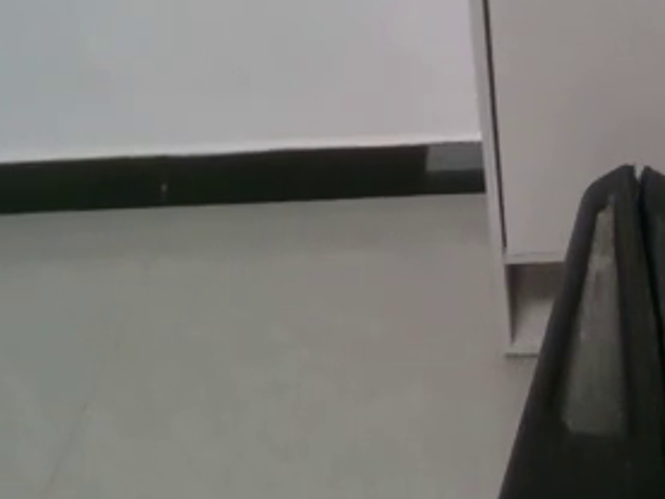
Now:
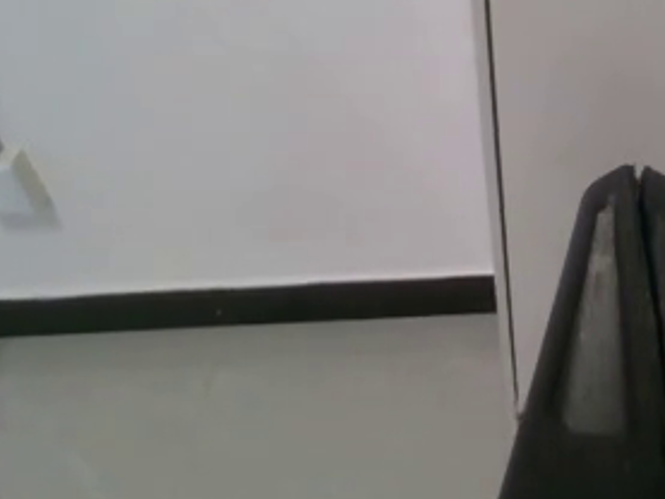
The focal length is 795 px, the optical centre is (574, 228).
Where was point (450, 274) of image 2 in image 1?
[434, 140]
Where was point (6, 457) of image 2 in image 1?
out of view
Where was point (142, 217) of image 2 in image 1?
[64, 57]
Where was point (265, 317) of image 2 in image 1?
[216, 194]
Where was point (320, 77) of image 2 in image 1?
out of view
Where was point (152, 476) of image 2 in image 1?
[72, 361]
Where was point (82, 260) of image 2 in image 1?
out of view
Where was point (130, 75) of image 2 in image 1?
out of view
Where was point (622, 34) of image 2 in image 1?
out of view
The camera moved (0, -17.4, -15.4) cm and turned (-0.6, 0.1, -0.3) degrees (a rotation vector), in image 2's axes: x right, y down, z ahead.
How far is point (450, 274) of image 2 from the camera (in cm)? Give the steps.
In image 1: (434, 140)
Lens distortion: small
Corrected for the turn = (434, 140) rotated by (0.6, -0.1, 0.3) degrees = (433, 131)
Shift in y = 131 - 274 = -143 px
Pixels from centre = 131 - 228 = -97 px
Depth = (focal length · move down - pixels from centre · move ahead) / shift = (795 · (-17.4) - (-97) · (-15.4)) / (-143) = (-13833 - 1493.8) / (-143) = -15326.8 / (-143) = 107.2 cm
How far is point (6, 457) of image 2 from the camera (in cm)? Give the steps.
In image 1: out of view, so can't triangulate
Estimated depth ≈ 95.9 cm
